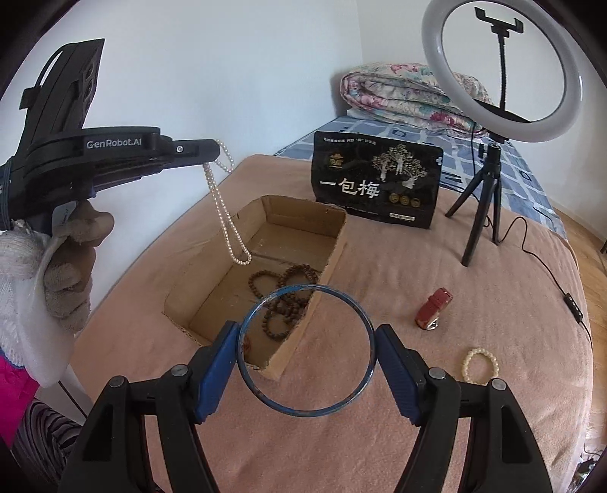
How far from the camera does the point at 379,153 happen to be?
0.357 m

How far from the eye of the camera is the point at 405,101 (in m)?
0.802

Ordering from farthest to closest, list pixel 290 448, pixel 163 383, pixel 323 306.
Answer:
pixel 323 306, pixel 290 448, pixel 163 383

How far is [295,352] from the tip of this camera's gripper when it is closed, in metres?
0.162

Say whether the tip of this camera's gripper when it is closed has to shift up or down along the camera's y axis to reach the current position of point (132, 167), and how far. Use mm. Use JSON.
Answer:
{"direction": "up", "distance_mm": 91}

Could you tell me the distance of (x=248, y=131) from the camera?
0.606 metres

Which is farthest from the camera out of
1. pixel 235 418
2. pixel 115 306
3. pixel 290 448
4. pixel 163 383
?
pixel 115 306

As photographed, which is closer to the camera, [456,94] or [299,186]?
[456,94]

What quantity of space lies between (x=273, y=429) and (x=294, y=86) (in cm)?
96.1

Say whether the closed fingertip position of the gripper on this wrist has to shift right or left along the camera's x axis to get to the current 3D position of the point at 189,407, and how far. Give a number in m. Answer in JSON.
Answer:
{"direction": "left", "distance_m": 0.040}

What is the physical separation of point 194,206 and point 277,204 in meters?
0.260

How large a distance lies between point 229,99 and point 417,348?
0.694 meters

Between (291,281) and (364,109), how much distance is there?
1002 mm

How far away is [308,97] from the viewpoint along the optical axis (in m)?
0.776

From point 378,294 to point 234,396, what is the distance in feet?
0.769

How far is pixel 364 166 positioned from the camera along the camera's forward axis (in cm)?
38.4

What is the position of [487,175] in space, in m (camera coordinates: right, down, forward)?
(0.288, -0.138, 0.267)

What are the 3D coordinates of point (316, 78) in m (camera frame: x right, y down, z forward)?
(0.046, -0.786, 0.763)

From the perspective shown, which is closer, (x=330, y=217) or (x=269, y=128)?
(x=330, y=217)

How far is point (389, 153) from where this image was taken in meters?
0.348

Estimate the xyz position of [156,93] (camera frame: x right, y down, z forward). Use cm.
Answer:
(-31.9, -36.4, 32.3)

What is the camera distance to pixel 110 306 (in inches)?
13.57

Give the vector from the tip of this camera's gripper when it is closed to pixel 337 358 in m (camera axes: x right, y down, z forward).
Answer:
(0.038, 0.078, 0.133)

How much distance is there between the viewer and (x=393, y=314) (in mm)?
291

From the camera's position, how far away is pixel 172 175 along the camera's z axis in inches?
17.99

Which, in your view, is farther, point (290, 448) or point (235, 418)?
point (235, 418)

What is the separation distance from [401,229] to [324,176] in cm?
17.4
